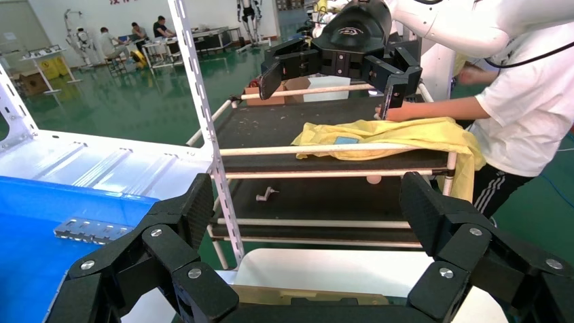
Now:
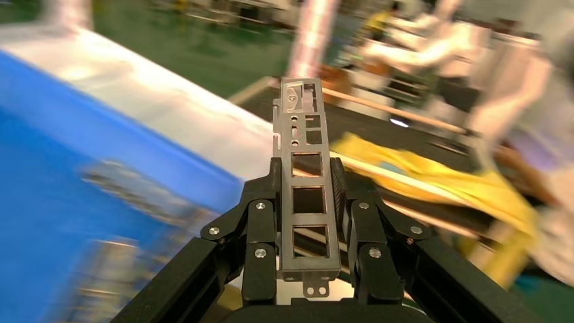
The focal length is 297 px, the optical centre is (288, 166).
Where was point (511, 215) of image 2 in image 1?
[450, 143]
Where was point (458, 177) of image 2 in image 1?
[402, 126]
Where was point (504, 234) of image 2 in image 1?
[452, 161]
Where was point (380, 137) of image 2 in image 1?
[333, 116]
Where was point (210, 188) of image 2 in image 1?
[135, 213]
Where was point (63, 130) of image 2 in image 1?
[32, 210]
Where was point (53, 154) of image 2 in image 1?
[29, 228]
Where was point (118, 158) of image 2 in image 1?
[73, 215]
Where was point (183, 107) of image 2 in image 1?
[126, 160]
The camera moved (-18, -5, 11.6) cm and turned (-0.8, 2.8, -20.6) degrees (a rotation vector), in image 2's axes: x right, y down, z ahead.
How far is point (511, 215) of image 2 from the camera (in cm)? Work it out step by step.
Same point in image 1: (450, 143)
Lens distortion: small
Without the rotation = (450, 143) rotated by (0.8, -2.8, 20.6) degrees = (430, 194)
Parallax in x = 430 - 511 = -81 px
Pixels from centre = 430 - 288 = 142 px
Depth = (focal length * move right - pixels from centre * move ahead) / parallax = (297 * (-18) - 142 * 11.6) / (-81) = (-5346 - 1647.2) / (-81) = -6993.2 / (-81) = 86.3 cm
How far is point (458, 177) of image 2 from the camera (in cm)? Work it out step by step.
Same point in image 1: (402, 126)
Lens distortion: small
Without the rotation = (402, 126) rotated by (0.8, -2.8, 20.6) degrees = (393, 162)
Parallax in x = 393 - 458 = -65 px
Pixels from centre = 393 - 288 = 105 px
Depth = (focal length * move right - pixels from centre * move ahead) / parallax = (297 * (-18) - 105 * 11.6) / (-65) = (-5346 - 1218) / (-65) = -6564 / (-65) = 101.0 cm
